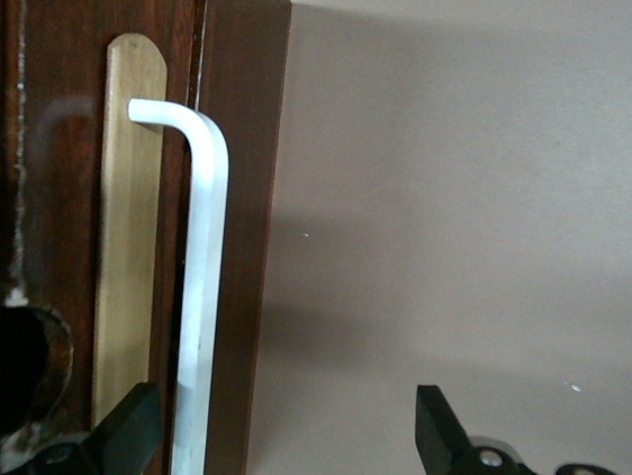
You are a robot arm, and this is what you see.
**How far into the scene is the point at (376, 178), counting from the camera? Answer in a sentence.**
It's about 10.9 inches away.

**Estimate depth: the point at (502, 436). Tell me briefly.**
Approximately 10.7 inches.

**what depth is the white bar handle at (205, 272) at
Answer in a sentence.**
It's roughly 5.6 inches from the lens.

**distance from the white bar handle at (205, 272) to the point at (294, 44)? Tell me briefly.**
Estimated: 7.7 inches.

**Depth estimate for the point at (294, 44), please. Answer in a sentence.**
That's 11.1 inches.

**Work out how far the point at (485, 247) is from the camera's viewpoint. Tell me briefly.**
Around 10.4 inches.

